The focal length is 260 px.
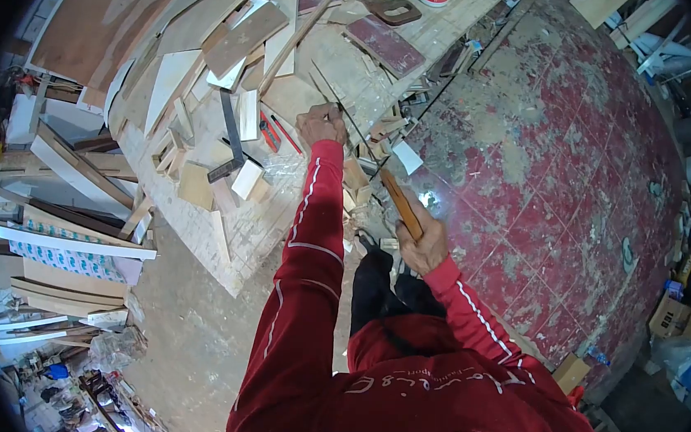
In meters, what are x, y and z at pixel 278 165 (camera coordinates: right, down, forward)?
(-0.159, -0.121, 0.582)

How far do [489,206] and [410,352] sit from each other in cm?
92.2

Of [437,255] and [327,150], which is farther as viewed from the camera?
[327,150]

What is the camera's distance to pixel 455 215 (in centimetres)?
110.9

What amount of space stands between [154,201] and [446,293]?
86.5 centimetres

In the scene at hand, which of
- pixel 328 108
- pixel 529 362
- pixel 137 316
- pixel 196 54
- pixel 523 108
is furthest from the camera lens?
pixel 137 316

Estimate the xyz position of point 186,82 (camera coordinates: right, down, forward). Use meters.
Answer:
(-0.472, -0.395, 0.564)

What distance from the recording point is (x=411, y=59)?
0.488 metres

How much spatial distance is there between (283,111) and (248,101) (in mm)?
103

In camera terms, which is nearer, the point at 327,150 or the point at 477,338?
the point at 477,338

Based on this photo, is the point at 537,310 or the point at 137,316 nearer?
the point at 537,310

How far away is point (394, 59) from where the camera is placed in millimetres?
491

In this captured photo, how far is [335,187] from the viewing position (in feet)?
1.405

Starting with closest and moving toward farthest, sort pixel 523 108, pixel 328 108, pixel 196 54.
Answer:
pixel 328 108
pixel 196 54
pixel 523 108

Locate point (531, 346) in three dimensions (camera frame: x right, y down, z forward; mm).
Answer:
(1142, 807, 1096)

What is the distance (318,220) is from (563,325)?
1.690m

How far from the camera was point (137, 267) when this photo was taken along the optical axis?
1602 millimetres

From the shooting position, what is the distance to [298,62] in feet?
1.818

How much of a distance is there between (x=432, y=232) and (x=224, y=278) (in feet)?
1.837

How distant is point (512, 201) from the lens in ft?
3.460

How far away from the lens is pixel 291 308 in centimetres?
27.5

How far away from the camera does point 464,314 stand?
34.1 centimetres

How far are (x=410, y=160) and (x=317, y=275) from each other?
3.025 ft
